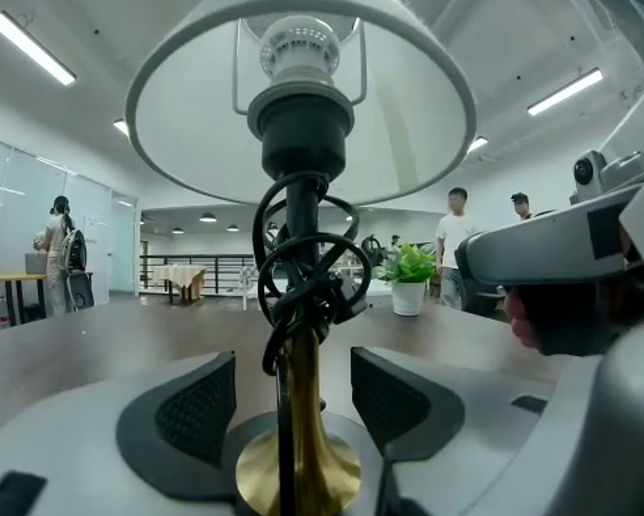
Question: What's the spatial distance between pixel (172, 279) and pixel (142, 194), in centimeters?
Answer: 252.6 cm

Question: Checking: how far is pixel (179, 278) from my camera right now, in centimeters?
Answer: 280.7 cm

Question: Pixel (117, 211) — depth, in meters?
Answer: 2.655 m

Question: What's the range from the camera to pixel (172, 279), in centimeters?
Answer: 277.0 cm

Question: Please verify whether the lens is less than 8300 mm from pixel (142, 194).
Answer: Yes

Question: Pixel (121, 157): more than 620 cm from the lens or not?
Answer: No

